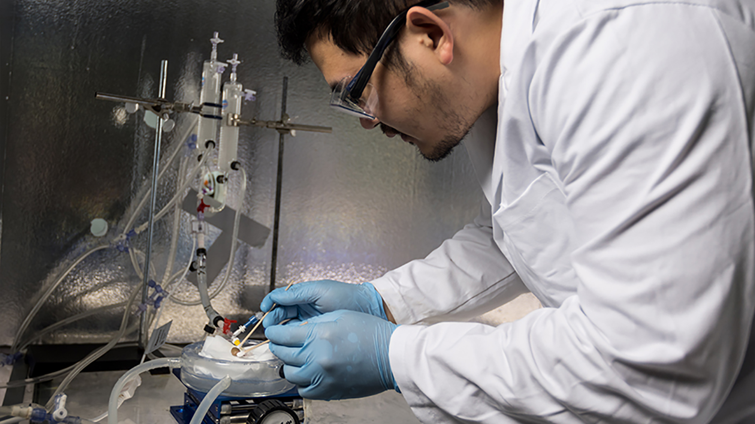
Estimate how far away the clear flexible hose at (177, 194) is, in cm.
210.4
